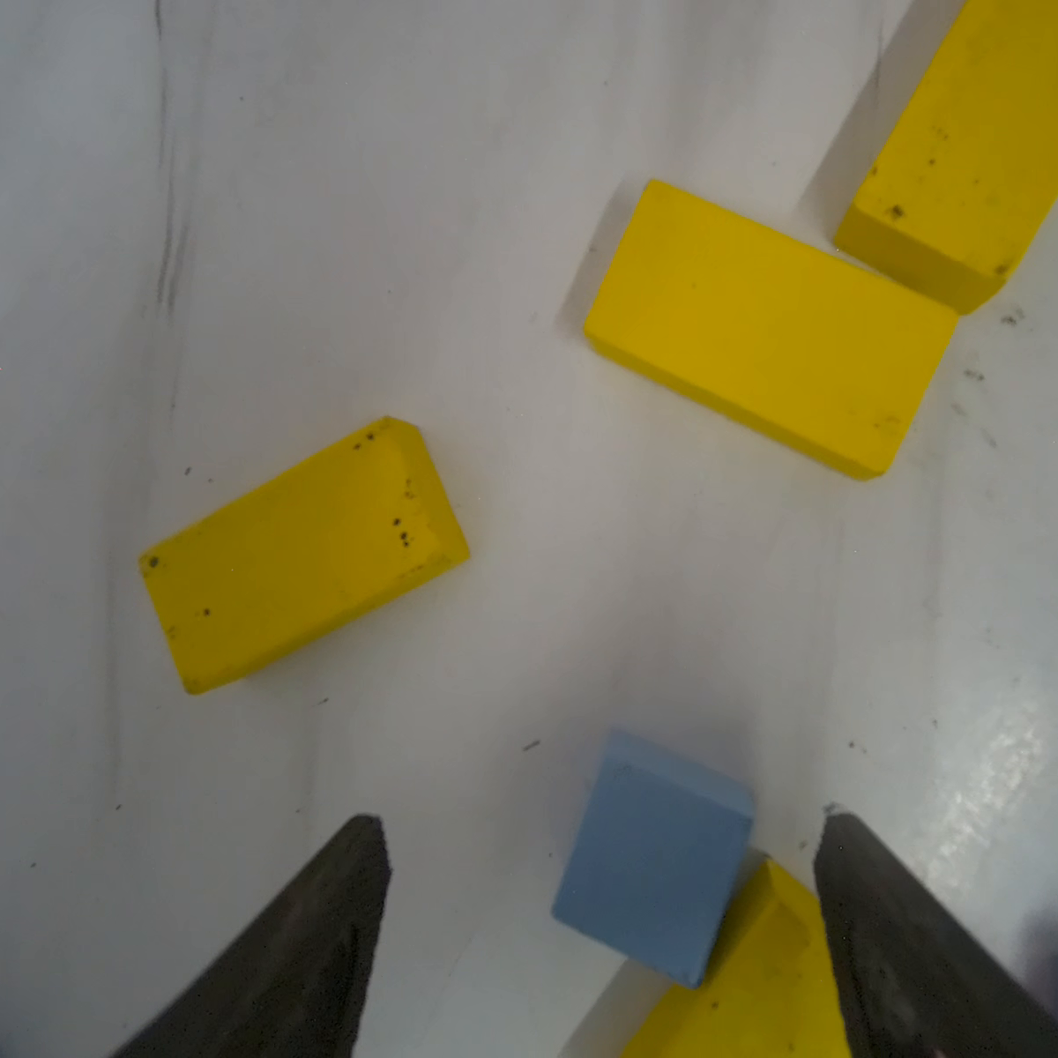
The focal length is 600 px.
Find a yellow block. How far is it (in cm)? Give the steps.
Location: (345, 531)
Opposite edges: (161, 625), (439, 481)
Size in pixels = √((439 - 161)² + (625 - 481)²) = 313 px
Physical size ≈ 6.2 cm
Distance from the camera = focal length × physical size / size in pixels = 600 × 6.2 / 313 = 11.9 cm
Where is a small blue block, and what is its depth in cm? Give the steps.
Location: (668, 817)
Opposite edges: (577, 833), (733, 885)
Size in pixels = √((733 - 577)² + (885 - 833)²) = 164 px
Physical size ≈ 2.9 cm
Distance from the camera = focal length × physical size / size in pixels = 600 × 2.9 / 164 = 10.6 cm
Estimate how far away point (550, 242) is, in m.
0.126
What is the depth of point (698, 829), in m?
0.106
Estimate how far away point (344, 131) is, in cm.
13.4
